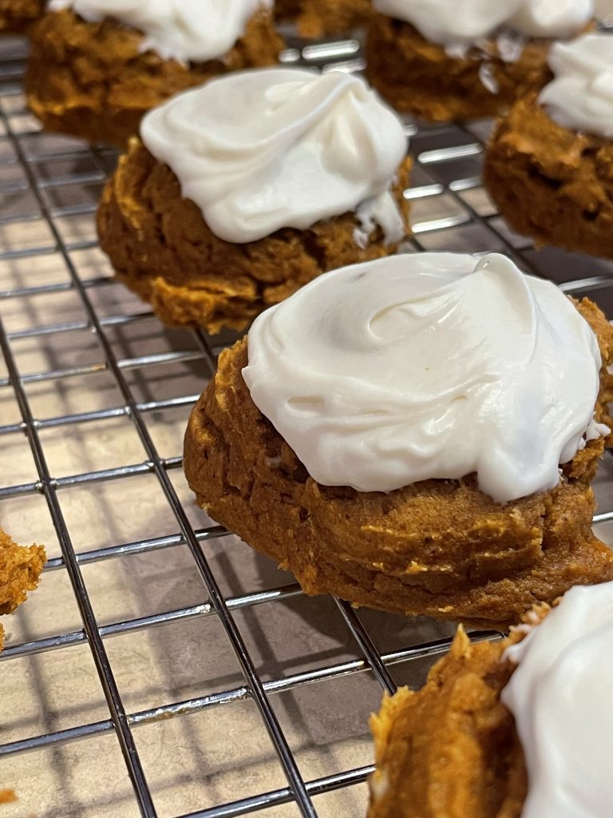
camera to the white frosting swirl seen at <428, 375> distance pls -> From the lens, the white frosting swirl seen at <428, 375> is about 232 millimeters away.
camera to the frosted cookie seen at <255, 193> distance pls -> From the lens, the frosted cookie seen at <255, 193> is about 280 millimeters away.
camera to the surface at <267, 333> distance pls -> From the lens, the surface at <267, 333> is about 246 millimeters away.
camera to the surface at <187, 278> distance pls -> From the lens, the surface at <187, 278> is about 291 millimeters away.
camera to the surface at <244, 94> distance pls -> From the lens, the surface at <244, 94> is about 292 millimeters away.
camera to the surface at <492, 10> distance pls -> From the lens, the surface at <492, 10> is about 336 millimeters away.
